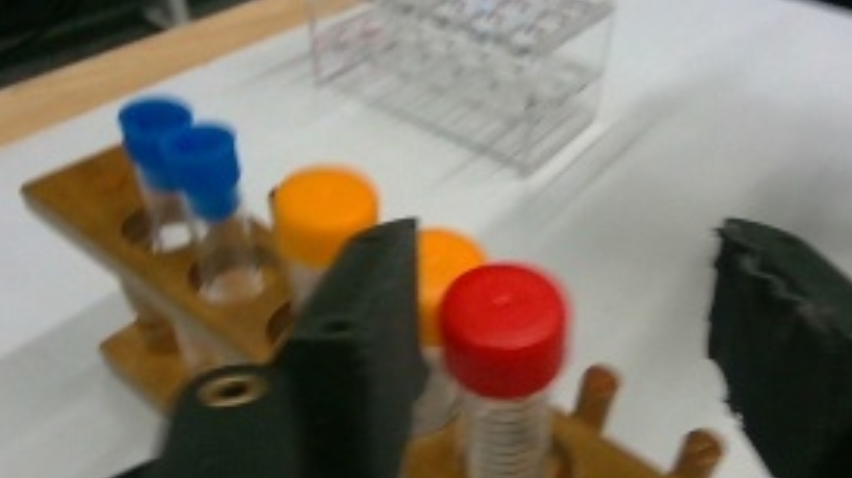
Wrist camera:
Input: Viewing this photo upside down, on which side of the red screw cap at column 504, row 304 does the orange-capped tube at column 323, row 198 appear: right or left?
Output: right
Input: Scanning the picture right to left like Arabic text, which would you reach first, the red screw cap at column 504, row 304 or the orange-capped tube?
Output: the red screw cap
